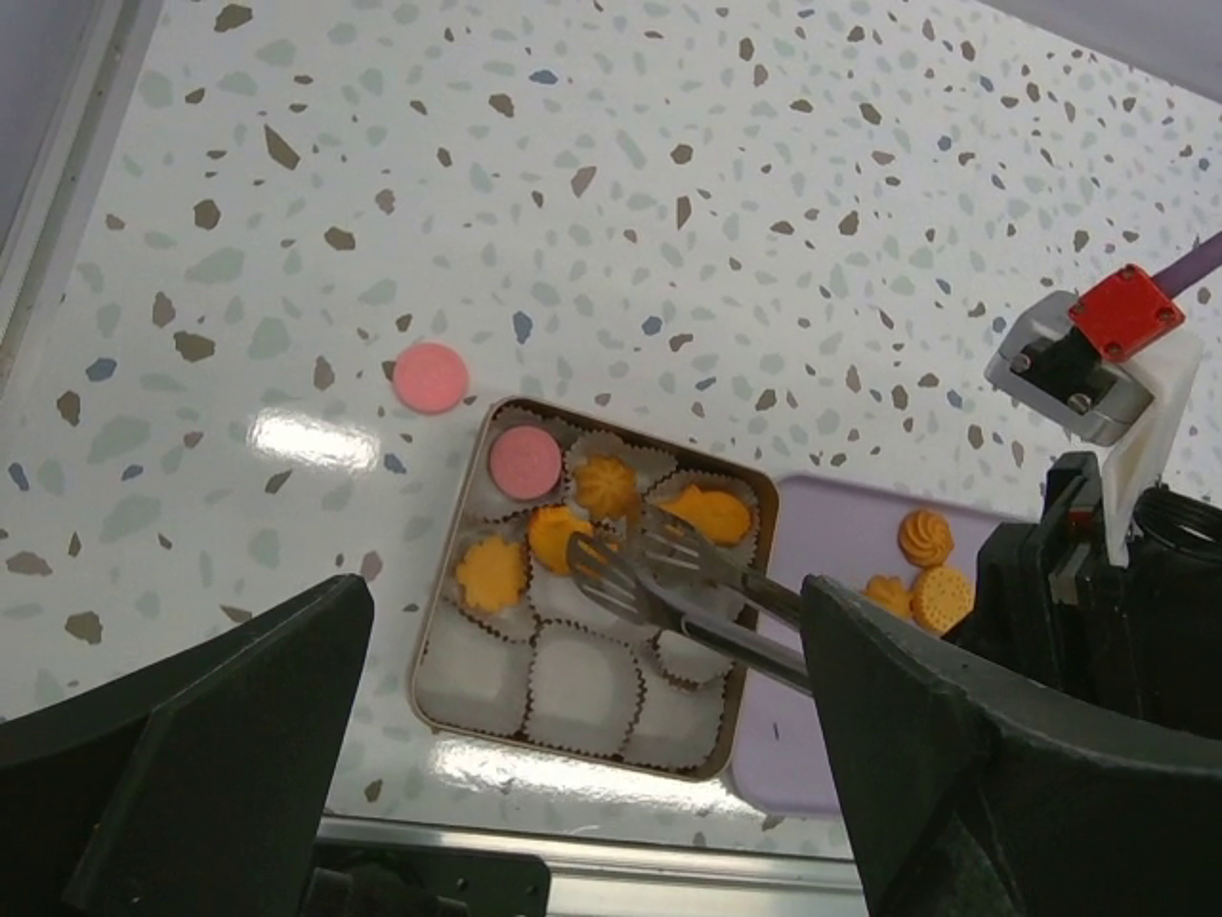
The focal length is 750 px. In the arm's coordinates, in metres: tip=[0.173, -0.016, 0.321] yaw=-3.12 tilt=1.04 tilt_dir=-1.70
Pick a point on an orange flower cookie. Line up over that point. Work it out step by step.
Orange flower cookie: pixel (927, 543)
Spot straight below the gripper: (469, 596)
Error right in the image ≈ 0.317 m
Error up in the image ≈ 0.038 m
Image right, in the arm's axes = (cos(yaw), sin(yaw)) = (cos(-3.12), sin(-3.12)) = (-1.000, -0.022)
Image up, in the arm's axes = (-sin(yaw), cos(yaw)) = (0.022, -1.000)
Move = error right · image right + error up · image up = 0.317 · (-1.000, -0.022) + 0.038 · (0.022, -1.000) = (-0.316, -0.045) m
Target = tip + move = (0.173, -0.016) + (-0.316, -0.045) = (-0.143, -0.061) m
Length of the move = √((-0.316)² + (-0.045)²) = 0.319 m
Lined up before moving (within 0.02 m)? 0.319 ≥ 0.02, so no
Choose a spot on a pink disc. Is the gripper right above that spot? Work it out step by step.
Pink disc: pixel (430, 373)
Spot straight below the gripper: (469, 596)
Error right in the image ≈ -0.028 m
Error up in the image ≈ 0.136 m
Image right, in the arm's axes = (cos(yaw), sin(yaw)) = (cos(-3.12), sin(-3.12)) = (-1.000, -0.022)
Image up, in the arm's axes = (-sin(yaw), cos(yaw)) = (0.022, -1.000)
Move = error right · image right + error up · image up = -0.028 · (-1.000, -0.022) + 0.136 · (0.022, -1.000) = (0.031, -0.135) m
Target = tip + move = (0.173, -0.016) + (0.031, -0.135) = (0.204, -0.151) m
Length of the move = √(0.031² + (-0.135)²) = 0.139 m
Lined up (within 0.02 m)? 0.139 ≥ 0.02, so no
